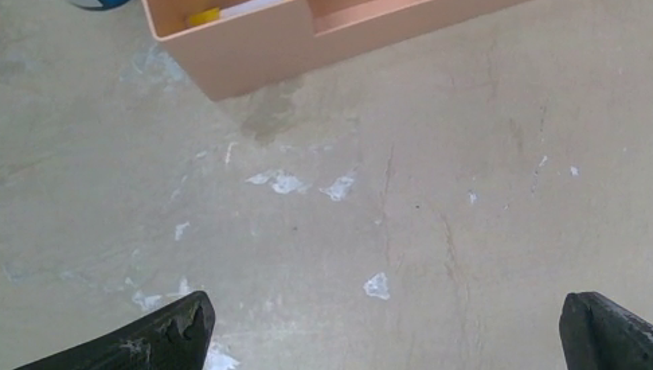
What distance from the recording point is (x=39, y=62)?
441mm

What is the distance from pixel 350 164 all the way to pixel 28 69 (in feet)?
0.77

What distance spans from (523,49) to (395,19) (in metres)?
0.10

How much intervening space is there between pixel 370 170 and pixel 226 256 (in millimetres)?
109

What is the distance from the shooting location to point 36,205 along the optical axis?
416 mm

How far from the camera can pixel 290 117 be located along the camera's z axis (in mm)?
405

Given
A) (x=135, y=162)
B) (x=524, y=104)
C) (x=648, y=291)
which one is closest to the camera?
(x=648, y=291)

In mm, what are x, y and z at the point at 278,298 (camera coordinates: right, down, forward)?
(-29, 72, 378)

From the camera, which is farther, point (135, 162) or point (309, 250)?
point (135, 162)

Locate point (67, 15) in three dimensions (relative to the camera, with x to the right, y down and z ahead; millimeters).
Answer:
(-178, -119, 447)

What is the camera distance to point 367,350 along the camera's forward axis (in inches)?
14.25

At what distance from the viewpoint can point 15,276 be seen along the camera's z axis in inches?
16.01

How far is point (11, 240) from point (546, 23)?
0.39m

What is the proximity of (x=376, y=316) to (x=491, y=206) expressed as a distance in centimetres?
10.3

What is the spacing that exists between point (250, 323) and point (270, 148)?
115 mm

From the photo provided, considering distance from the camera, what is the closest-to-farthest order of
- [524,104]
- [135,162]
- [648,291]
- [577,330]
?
[577,330] → [648,291] → [524,104] → [135,162]

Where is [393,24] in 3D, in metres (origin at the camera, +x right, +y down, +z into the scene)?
(0.045, -0.105, 0.383)

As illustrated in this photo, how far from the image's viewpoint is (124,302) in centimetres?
39.2

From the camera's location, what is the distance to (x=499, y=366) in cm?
34.7

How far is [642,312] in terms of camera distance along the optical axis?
1.116 ft

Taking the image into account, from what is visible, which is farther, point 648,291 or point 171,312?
point 648,291

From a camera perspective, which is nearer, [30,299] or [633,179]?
[633,179]

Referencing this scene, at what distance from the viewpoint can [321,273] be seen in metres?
0.38
